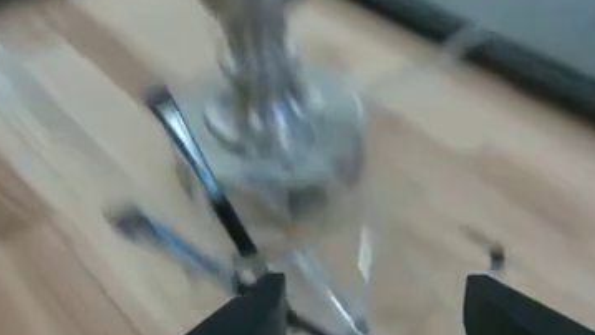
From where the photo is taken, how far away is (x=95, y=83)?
0.431 m

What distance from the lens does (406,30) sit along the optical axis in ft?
1.563

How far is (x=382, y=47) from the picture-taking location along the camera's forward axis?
1.503 feet

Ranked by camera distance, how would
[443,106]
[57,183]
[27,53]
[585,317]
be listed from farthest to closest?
[27,53] > [443,106] > [57,183] > [585,317]

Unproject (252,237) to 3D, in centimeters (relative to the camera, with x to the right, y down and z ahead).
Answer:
(-2.6, 4.1, 31.5)

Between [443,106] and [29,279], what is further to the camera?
[443,106]

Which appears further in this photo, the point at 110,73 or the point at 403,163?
the point at 110,73

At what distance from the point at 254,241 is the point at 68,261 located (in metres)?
0.105

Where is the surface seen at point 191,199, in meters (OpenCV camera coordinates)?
(-0.066, 0.021, 0.339)

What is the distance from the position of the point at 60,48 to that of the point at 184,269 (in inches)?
10.42

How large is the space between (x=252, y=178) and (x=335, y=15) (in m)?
0.245

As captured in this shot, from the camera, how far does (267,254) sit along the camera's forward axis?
30.7 centimetres

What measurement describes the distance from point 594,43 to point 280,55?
211.1 centimetres

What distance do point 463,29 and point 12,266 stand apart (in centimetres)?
37.6

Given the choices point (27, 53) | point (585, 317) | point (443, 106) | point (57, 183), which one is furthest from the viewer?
point (27, 53)

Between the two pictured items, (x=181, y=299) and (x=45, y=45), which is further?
(x=45, y=45)

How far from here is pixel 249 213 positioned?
0.320m

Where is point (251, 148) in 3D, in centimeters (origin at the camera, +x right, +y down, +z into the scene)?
(-2.7, -1.1, 31.8)

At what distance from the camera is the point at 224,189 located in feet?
1.015

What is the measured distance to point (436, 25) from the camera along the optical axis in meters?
0.459

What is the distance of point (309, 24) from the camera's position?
1.596 ft

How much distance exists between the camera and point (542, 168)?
35.2 cm

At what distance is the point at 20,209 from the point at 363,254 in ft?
0.694
